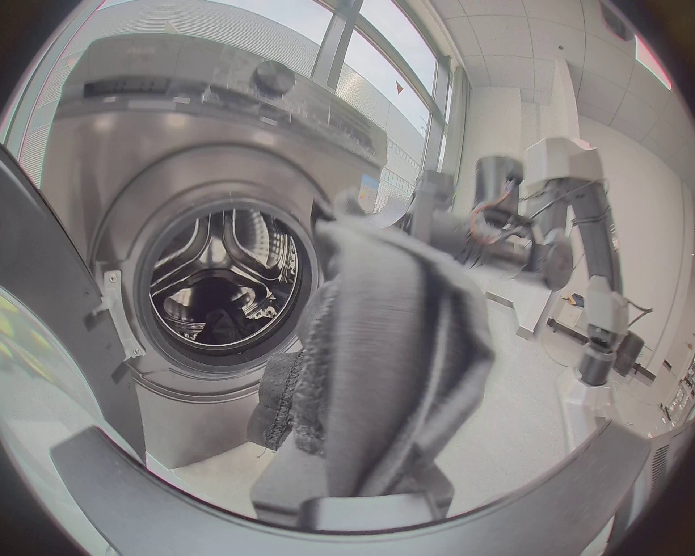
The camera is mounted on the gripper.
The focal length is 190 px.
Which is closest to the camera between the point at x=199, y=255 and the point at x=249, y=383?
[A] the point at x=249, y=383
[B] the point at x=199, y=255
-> A
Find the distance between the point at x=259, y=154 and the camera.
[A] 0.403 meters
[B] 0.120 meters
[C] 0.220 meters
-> C
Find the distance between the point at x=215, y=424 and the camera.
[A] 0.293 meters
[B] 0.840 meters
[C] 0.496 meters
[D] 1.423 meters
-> A
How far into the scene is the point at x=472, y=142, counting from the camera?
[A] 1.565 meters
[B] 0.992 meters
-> A
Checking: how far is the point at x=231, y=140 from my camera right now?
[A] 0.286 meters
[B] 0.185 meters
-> B
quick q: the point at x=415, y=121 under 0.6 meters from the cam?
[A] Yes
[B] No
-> B
